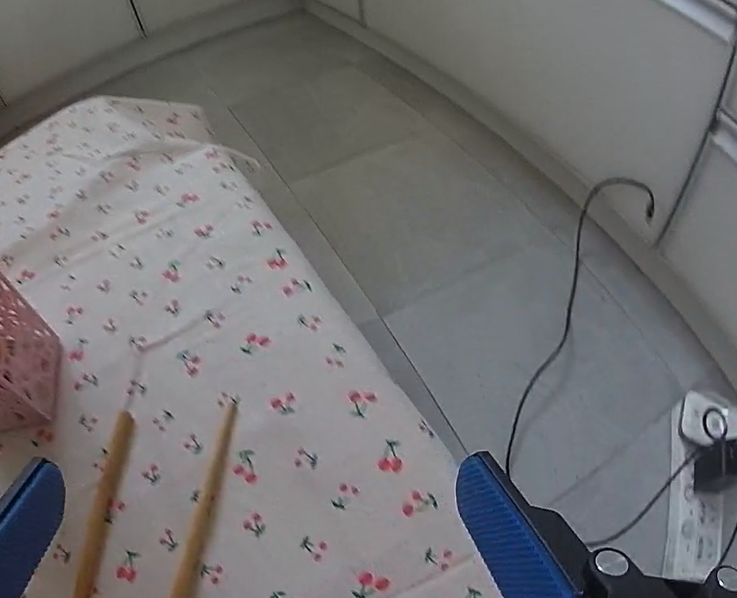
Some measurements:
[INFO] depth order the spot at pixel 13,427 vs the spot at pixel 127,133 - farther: the spot at pixel 127,133
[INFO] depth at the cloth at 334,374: 10.8 inches
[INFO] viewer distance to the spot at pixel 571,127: 23.7 inches
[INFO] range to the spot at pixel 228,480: 9.4 inches
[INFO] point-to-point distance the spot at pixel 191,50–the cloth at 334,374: 46.7 inches
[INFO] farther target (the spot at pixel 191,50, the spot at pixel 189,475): the spot at pixel 191,50
